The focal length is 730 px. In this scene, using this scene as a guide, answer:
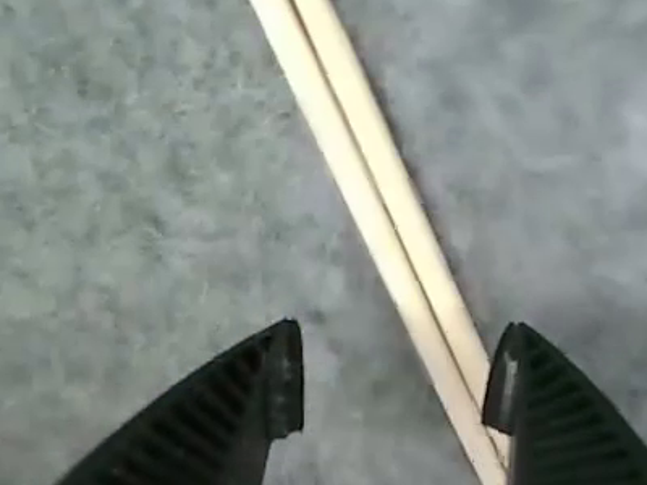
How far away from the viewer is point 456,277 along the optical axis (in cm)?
14.6

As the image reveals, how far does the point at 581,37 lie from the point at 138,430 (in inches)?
3.67

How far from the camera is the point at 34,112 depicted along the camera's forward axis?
13.6 cm

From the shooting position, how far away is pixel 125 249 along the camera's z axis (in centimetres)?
14.9

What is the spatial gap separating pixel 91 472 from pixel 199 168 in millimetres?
64

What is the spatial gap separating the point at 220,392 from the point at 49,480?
0.097 meters

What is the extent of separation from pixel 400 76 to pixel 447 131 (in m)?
0.013

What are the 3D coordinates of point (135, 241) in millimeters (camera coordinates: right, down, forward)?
(-38, 0, 148)

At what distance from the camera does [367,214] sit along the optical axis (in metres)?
0.139

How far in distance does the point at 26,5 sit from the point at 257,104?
0.141ft

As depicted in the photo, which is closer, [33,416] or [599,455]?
[599,455]

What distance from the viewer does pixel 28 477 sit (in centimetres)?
18.4

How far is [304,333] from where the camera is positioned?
0.511ft

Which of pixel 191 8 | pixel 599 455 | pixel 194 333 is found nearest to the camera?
pixel 599 455

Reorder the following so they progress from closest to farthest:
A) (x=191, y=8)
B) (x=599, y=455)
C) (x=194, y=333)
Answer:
(x=599, y=455)
(x=191, y=8)
(x=194, y=333)

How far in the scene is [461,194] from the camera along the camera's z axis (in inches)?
5.39

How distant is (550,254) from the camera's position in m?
0.142

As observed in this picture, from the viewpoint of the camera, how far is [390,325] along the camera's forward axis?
15.3 cm

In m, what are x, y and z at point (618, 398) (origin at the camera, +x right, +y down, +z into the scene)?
(0.063, 0.033, 0.157)

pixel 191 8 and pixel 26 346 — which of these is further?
pixel 26 346

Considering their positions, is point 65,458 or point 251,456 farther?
point 65,458

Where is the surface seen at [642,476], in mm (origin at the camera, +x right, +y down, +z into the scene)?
(41, 30, 94)

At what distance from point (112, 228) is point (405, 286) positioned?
0.060 metres
